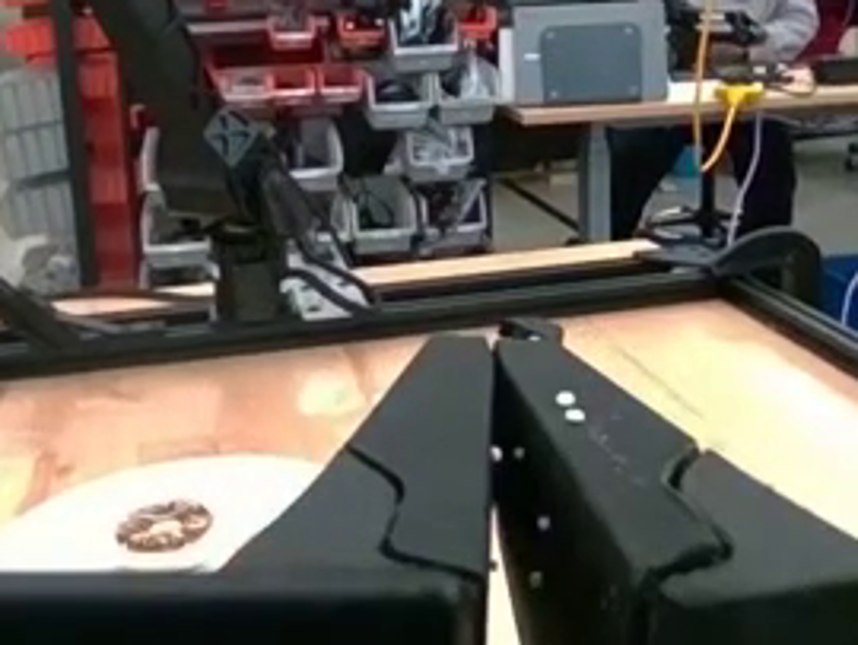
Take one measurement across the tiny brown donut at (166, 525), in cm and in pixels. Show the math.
Real size ≈ 4.1 cm
Opposite edges: (119, 525), (208, 525)
Size in the image = 208 − 119 = 89 px
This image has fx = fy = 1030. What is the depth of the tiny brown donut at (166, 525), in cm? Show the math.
Distance = focal length × real size / size in the image = 1030 × 4.1 / 89 = 47.4 cm
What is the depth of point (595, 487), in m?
0.069
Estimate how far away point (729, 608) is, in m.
0.050
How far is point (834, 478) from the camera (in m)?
0.516
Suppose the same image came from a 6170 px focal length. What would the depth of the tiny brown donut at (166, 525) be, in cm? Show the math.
Distance = focal length × real size / size in the image = 6170 × 4.1 / 89 = 284.2 cm
